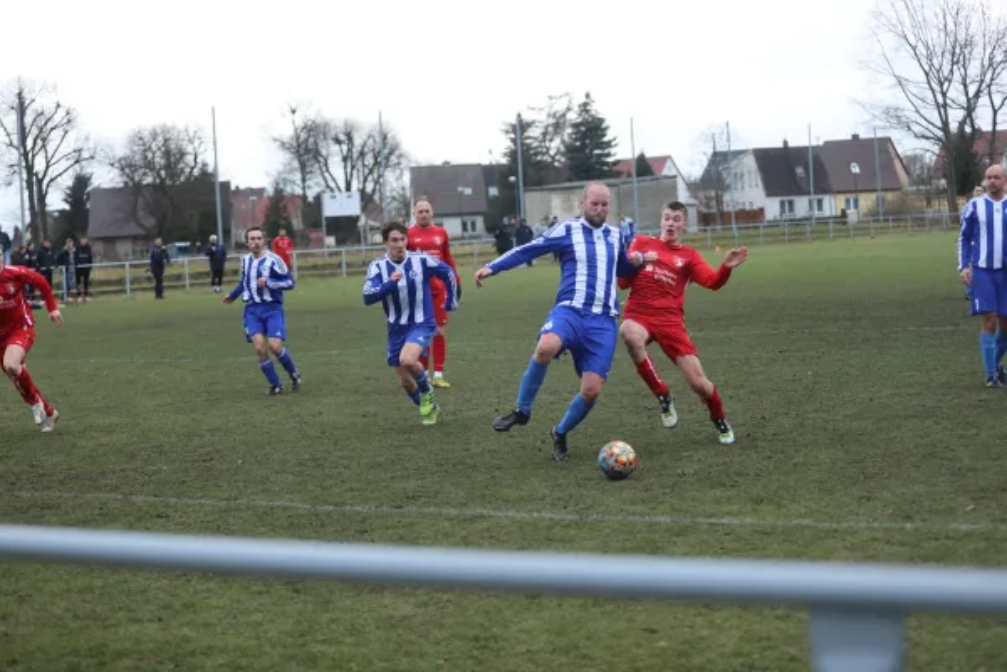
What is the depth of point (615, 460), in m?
8.211
